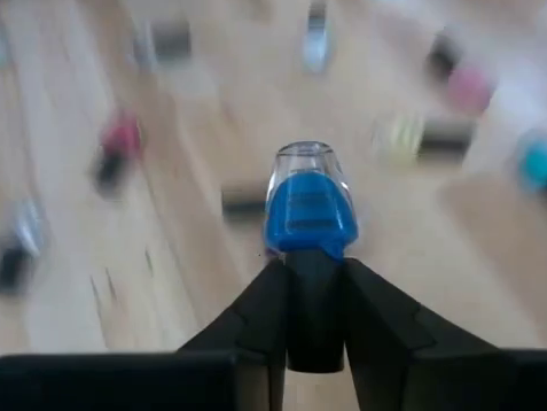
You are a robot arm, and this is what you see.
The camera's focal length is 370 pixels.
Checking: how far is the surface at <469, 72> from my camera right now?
28.3 centimetres
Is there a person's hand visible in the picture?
No, none is visible.
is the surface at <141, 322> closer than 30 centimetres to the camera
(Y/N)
Y
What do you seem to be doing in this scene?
You seem to be picking up one of the small items scattered around.
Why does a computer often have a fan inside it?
The fan moves air through the computer to keep its parts from overheating.
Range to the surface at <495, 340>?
19.6 centimetres
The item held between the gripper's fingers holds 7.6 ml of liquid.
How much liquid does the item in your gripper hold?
7.6 ml
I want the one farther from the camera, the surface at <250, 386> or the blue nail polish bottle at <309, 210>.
the blue nail polish bottle at <309, 210>
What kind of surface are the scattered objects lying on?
A light wood-grain surface.
